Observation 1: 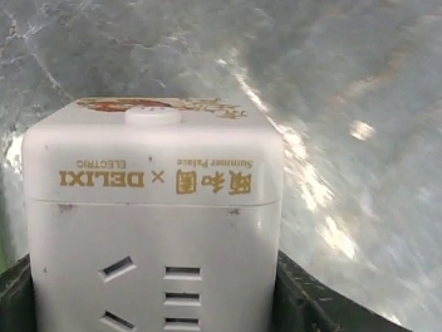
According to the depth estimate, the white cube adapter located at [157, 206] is 0.100 m from the camera.
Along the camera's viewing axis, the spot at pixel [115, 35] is 0.183 m out.
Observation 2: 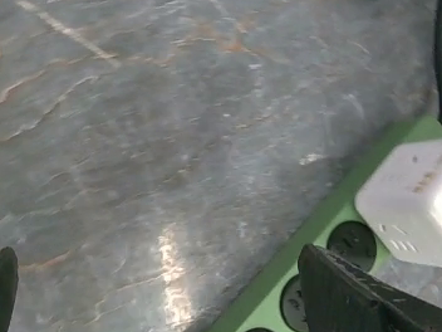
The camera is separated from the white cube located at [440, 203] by 0.265 m.
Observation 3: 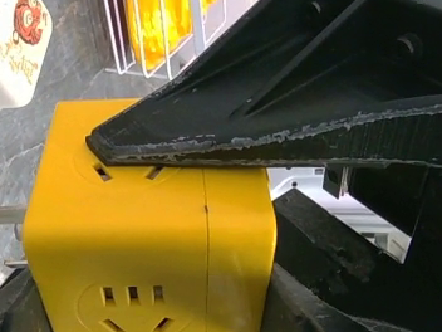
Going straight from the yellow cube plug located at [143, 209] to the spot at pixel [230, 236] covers 0.021 m.
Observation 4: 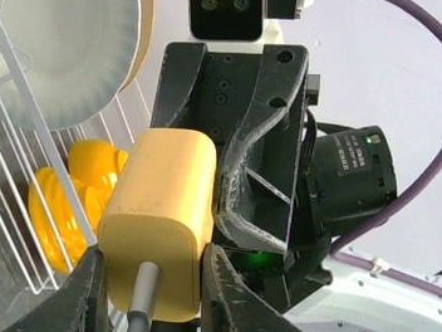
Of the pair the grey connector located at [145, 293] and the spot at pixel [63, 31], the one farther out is the spot at pixel [63, 31].
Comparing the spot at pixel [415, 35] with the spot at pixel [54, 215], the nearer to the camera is the spot at pixel [54, 215].
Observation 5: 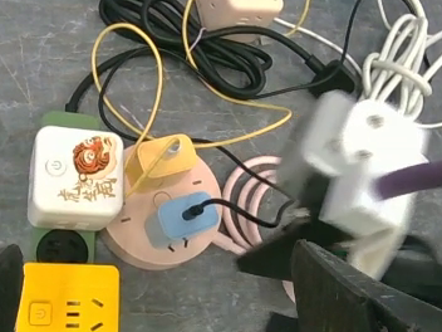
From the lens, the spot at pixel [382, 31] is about 0.575 m away.
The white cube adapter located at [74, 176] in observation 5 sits 0.300 m from the camera.
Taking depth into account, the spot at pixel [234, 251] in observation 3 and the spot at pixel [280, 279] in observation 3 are 0.017 m apart.
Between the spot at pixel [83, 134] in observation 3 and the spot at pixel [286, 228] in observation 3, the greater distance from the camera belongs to the spot at pixel [286, 228] in observation 3.
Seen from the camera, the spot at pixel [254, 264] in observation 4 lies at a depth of 0.343 m.
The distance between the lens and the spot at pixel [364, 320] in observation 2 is 0.103 m.
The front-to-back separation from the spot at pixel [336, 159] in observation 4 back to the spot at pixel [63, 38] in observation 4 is 0.123 m.
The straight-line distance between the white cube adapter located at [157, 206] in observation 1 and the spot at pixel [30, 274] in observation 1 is 0.037 m.
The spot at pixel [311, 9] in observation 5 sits 0.546 m from the camera.
